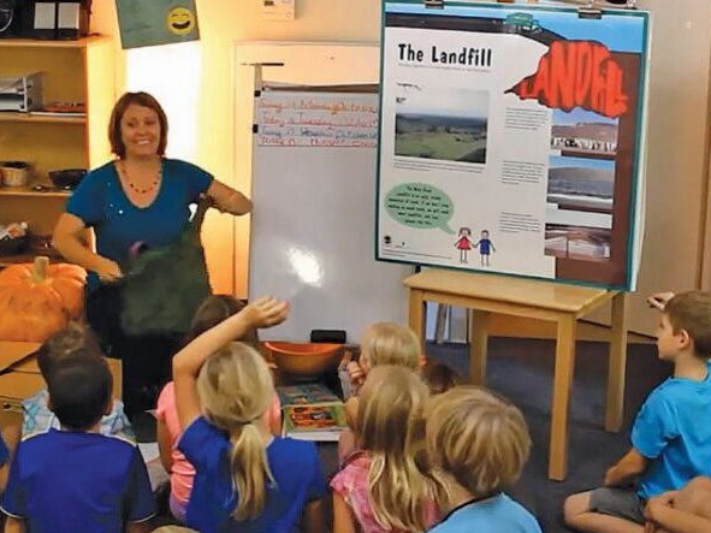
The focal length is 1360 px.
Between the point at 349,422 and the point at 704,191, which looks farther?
the point at 704,191

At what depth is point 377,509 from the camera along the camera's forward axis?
3044 mm

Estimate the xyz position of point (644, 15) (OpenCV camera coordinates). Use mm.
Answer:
(912, -794, 4266)

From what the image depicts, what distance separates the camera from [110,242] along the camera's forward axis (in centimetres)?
488

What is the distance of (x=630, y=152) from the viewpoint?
4359 millimetres

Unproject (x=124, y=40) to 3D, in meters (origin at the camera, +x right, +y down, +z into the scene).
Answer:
(-0.92, -0.90, 5.42)

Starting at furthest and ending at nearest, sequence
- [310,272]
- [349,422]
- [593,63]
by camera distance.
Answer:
[310,272] → [593,63] → [349,422]

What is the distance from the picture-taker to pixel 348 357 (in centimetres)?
482

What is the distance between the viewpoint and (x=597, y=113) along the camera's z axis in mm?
4378

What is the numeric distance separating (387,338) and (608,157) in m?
1.25

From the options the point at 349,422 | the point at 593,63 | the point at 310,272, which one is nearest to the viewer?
the point at 349,422

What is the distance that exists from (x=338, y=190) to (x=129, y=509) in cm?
236

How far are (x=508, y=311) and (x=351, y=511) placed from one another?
1438 mm

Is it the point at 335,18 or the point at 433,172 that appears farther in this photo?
the point at 335,18

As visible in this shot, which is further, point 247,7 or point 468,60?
point 247,7

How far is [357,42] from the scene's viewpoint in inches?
221

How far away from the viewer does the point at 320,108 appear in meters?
5.18

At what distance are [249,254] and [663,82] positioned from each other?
183cm

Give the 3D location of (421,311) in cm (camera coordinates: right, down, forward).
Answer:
(22, 15, 456)

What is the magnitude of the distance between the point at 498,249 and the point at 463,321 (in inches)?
49.5

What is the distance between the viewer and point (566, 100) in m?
4.40

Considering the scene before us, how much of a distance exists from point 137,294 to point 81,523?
6.31 feet

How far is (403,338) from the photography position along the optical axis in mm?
3568
